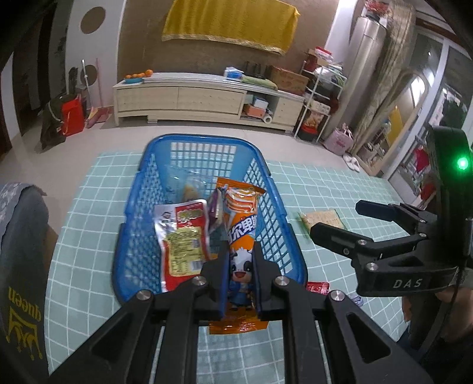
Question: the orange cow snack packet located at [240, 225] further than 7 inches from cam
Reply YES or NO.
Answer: NO

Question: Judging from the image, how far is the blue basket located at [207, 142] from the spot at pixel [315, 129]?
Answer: about 68.7 inches

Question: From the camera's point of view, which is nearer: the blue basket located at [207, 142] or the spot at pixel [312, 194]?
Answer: the blue basket located at [207, 142]

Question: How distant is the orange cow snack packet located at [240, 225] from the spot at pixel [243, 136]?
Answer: about 57.5 inches

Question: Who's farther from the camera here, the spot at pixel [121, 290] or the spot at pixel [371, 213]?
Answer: the spot at pixel [371, 213]

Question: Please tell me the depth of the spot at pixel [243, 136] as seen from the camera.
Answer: about 58.0 inches

